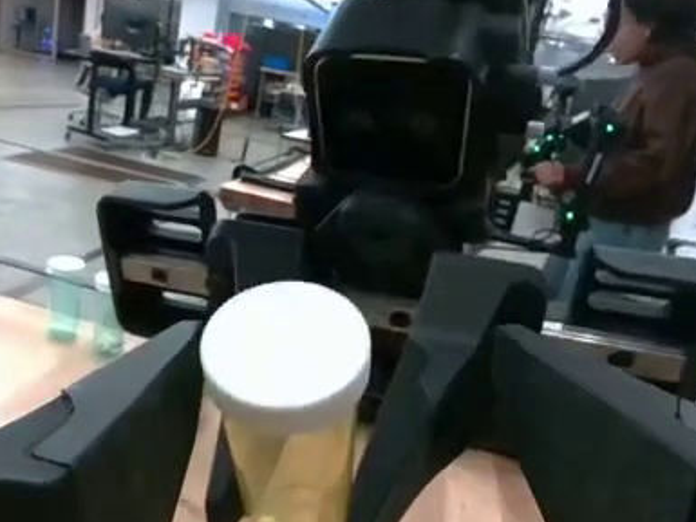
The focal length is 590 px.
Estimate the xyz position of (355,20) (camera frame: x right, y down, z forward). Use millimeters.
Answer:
(2, -72, 174)

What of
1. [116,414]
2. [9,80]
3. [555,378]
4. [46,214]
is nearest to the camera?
[116,414]

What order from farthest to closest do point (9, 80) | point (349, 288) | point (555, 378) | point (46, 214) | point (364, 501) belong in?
point (9, 80)
point (46, 214)
point (349, 288)
point (364, 501)
point (555, 378)

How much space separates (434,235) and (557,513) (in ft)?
0.354

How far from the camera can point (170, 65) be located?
518.1 centimetres

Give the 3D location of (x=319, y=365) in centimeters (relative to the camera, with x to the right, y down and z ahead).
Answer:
(-0.5, 1.6, 9.1)

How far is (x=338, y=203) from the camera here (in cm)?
19.4

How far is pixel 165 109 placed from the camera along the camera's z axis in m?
5.428

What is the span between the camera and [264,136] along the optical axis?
5.602 meters

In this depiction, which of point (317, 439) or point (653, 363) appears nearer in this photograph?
point (317, 439)

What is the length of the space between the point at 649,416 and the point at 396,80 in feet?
0.403

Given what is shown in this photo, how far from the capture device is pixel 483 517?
0.582 m

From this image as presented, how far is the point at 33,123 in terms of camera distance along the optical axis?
17.539 ft

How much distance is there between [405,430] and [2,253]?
3306 mm

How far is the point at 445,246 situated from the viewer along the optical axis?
187 mm

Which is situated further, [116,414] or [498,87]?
[498,87]

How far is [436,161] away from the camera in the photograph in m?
0.188

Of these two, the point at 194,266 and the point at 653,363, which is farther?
the point at 194,266

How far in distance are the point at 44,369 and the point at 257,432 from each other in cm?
37.3

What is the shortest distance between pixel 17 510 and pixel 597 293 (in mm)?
166

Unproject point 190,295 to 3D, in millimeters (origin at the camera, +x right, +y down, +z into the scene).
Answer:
(-59, 13, 215)

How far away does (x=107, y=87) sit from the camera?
5284 mm

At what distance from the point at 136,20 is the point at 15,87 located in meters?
1.401
